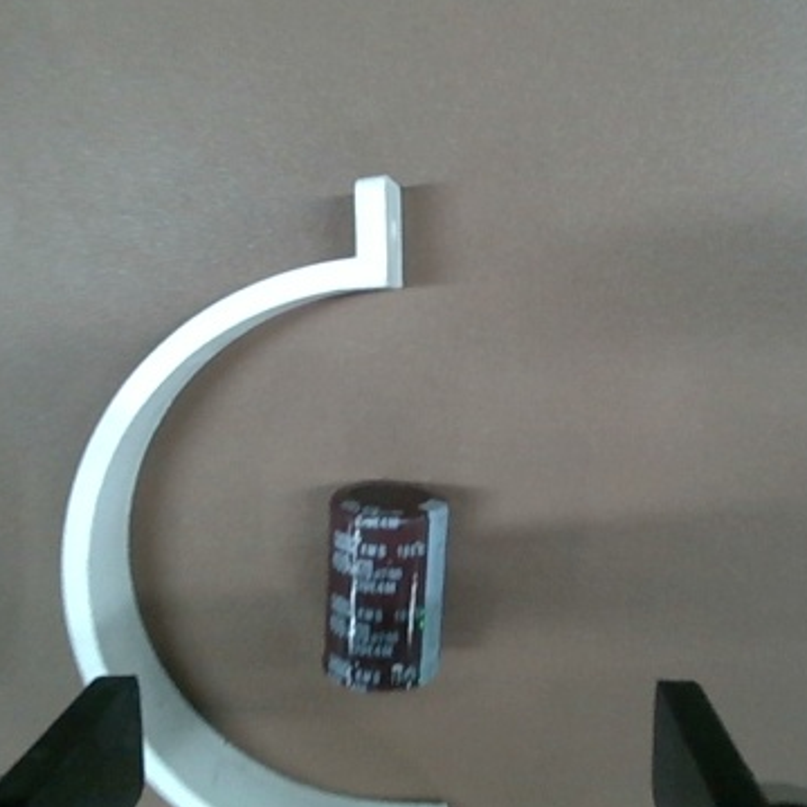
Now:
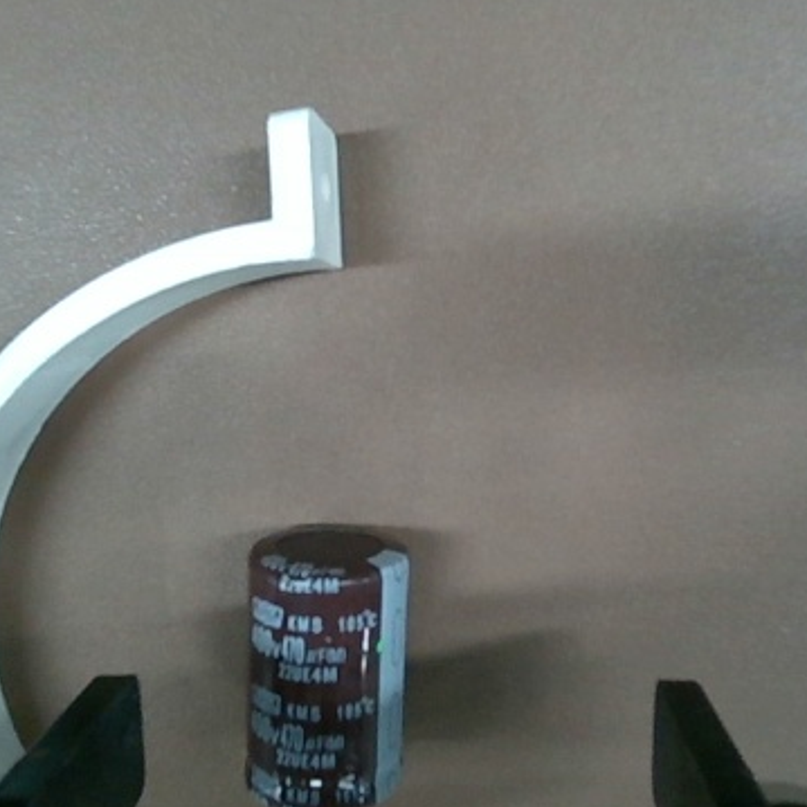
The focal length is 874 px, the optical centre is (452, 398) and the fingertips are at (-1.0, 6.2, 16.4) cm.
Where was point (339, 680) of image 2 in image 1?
[396, 592]
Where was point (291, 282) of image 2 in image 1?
[362, 297]
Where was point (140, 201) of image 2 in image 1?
[251, 233]
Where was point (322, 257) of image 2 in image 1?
[391, 283]
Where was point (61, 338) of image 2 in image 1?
[192, 346]
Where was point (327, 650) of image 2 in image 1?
[388, 570]
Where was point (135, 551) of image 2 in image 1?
[240, 498]
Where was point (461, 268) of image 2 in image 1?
[494, 288]
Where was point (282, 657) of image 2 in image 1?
[355, 574]
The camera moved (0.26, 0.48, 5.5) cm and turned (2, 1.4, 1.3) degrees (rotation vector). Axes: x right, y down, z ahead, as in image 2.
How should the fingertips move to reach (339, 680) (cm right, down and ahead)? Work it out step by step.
In image 1: (396, 592)
Lens distortion: small
With the camera's turn undone = (396, 592) rotated by (-2, -1.4, -1.3) degrees = (379, 626)
Disparity in y = 626 - 680 = -54 px
Pixels from centre = 626 - 398 = 228 px
Depth = (focal length * move down - pixels from centre * move ahead) / disparity = (874 * 0.48 - 228 * 5.5) / (-54) = (419.52 - 1254) / (-54) = -834.48 / (-54) = 15.5 cm
Right of the camera = (x - centre x) * depth / focal length = (339 - 452) * 15.5 / 874 = -2.0 cm
Down from the camera = (y - centre y) * depth / focal length = (680 - 398) * 15.5 / 874 = 5.0 cm
Offset = (right, down, depth) - fingertips = (-2.0, 5.0, 15.5) - (-1.0, 6.2, 16.4) = (-1.0, -1.2, -0.9) cm
Between the fingers? maybe
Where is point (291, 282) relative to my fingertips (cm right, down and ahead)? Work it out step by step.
In image 1: (362, 297)
Lens distortion: small
With the camera's turn undone = (362, 297) rotated by (-2, -1.4, -1.3) degrees = (339, 330)
Disparity in x = 339 - 291 = 48 px
Pixels from centre = 339 - 452 = -113 px
Depth = (focal length * move right - pixels from centre * move ahead) / disparity = (874 * 0.26 - (-113) * 5.5) / 48 = (227.24 - (-621.5)) / 48 = 848.74 / 48 = 17.7 cm
Right of the camera = (x - centre x) * depth / focal length = (291 - 452) * 17.7 / 874 = -3.3 cm
Down from the camera = (y - centre y) * depth / focal length = (282 - 398) * 17.7 / 874 = -2.3 cm
Offset = (right, down, depth) - fingertips = (-3.3, -2.3, 17.7) - (-1.0, 6.2, 16.4) = (-2.3, -8.5, 1.3) cm
Between the fingers? no
